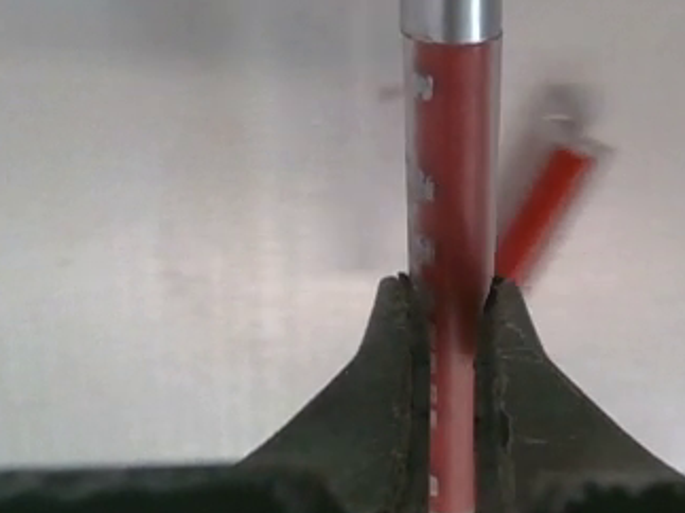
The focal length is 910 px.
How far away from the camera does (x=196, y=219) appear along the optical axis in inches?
7.24

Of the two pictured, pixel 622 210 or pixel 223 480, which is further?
pixel 622 210

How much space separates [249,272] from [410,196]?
76 millimetres

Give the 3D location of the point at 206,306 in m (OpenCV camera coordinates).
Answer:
(-0.027, 0.010, 0.194)

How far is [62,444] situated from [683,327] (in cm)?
14.5

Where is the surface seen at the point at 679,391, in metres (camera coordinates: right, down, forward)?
(0.088, 0.035, 0.230)

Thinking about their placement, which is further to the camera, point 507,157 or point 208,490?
point 507,157

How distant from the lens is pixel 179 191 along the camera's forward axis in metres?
0.180

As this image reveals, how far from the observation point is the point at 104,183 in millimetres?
177

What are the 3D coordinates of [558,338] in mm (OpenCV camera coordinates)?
(52, 19, 215)

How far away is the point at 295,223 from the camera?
0.616 feet

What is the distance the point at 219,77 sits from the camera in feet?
0.558

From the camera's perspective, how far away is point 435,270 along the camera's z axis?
12.5 centimetres

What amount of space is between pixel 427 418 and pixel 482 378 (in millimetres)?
12

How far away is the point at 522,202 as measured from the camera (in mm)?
188

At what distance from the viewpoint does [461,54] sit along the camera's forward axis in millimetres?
107

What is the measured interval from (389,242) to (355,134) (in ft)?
0.086

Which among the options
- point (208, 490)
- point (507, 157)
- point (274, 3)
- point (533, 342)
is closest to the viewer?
point (208, 490)

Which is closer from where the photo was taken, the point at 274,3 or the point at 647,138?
the point at 274,3

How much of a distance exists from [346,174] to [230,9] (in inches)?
1.58

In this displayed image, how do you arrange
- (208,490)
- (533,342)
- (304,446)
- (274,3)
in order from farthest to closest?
(274,3)
(533,342)
(304,446)
(208,490)

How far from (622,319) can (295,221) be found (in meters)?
0.084

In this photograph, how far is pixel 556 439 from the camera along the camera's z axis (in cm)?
8.2
